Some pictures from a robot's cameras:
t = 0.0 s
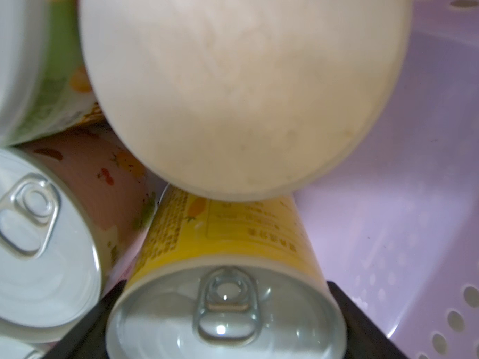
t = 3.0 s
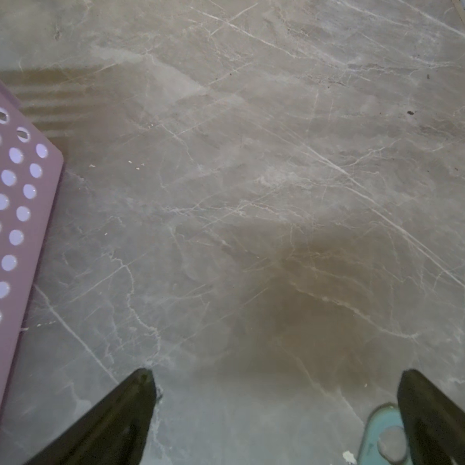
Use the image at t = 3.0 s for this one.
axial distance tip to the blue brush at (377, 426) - 1 inch.
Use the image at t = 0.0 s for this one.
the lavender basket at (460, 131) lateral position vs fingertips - Right by 4 inches.
